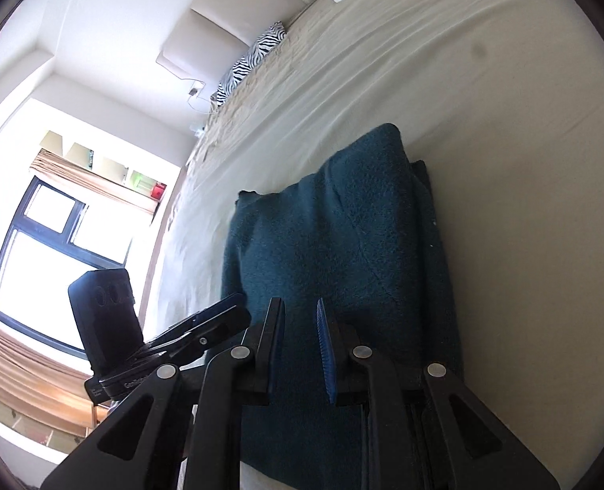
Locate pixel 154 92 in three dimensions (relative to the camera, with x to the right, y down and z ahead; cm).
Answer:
(-137.4, -142.2, 167.1)

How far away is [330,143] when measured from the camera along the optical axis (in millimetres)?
350

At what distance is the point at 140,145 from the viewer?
1.88 m

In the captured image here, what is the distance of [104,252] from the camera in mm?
2223

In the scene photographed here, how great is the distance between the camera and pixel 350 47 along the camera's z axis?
16.78 inches

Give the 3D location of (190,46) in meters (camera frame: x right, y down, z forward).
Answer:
(-0.798, -1.421, 1.201)

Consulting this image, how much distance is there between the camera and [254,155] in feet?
1.82

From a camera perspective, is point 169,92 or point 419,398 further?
point 169,92

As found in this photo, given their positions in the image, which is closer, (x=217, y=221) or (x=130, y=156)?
(x=217, y=221)

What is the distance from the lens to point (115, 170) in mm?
2160

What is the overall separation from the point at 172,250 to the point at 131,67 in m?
1.96

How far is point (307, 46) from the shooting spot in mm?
655

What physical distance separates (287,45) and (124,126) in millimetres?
1911

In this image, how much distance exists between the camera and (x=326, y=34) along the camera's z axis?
0.59 metres

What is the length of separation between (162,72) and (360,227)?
91.06 inches

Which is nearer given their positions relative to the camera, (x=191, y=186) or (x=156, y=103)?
(x=191, y=186)

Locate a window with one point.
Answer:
(49, 245)

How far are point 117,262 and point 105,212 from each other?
2.044 ft
